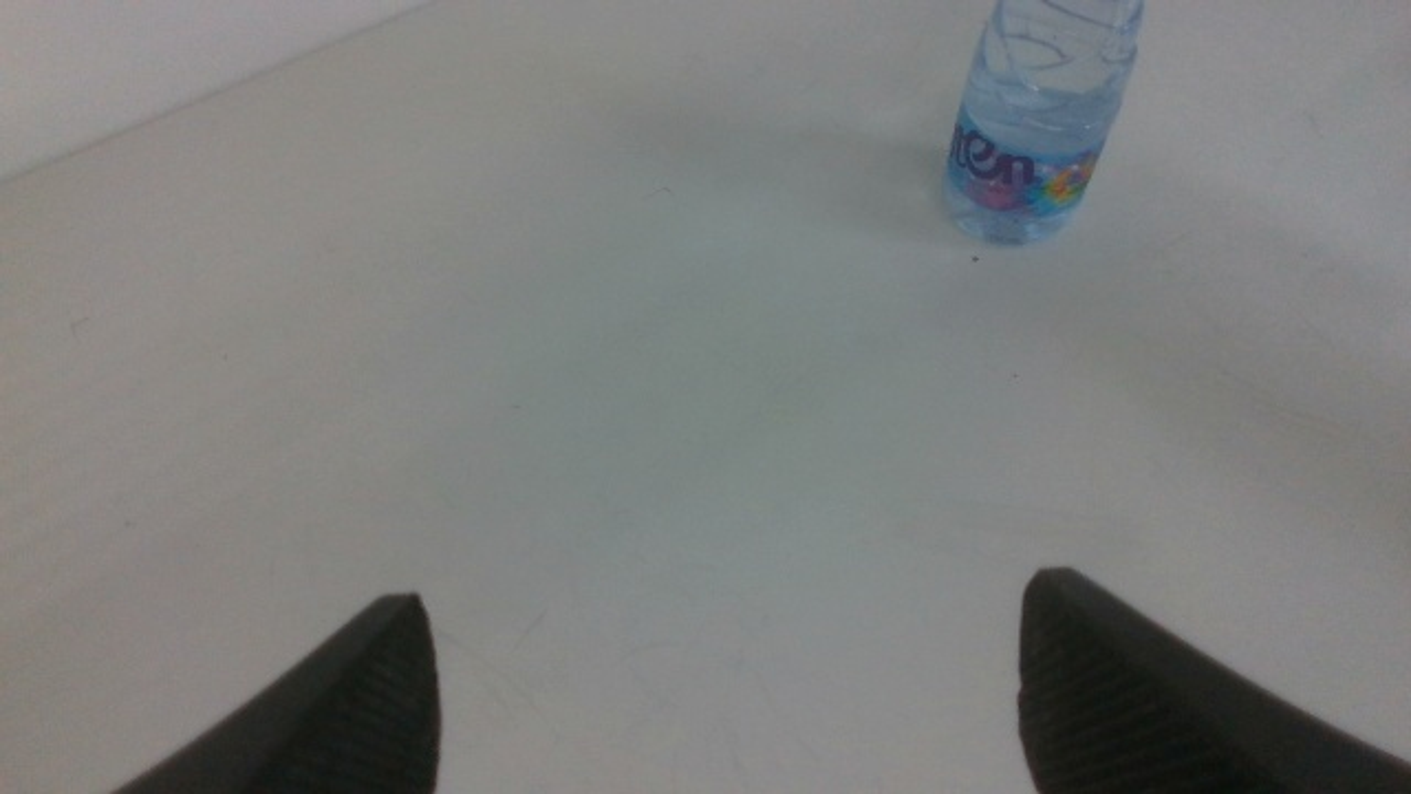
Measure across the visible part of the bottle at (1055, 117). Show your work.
True size: about 6.1 cm
Edges: (965, 88), (1107, 135)
Size in the image = sqrt((1107 - 965)^2 + (135 - 88)^2) = 150 px
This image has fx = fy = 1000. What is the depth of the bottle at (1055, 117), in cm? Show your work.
Distance from the camera = focal length * true size / size in the image = 1000 * 6.1 / 150 = 40.7 cm
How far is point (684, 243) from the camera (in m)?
0.481
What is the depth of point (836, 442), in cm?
41.1
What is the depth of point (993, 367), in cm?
43.0
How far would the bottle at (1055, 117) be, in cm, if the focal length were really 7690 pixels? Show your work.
Distance from the camera = focal length * true size / size in the image = 7690 * 6.1 / 150 = 312.7 cm
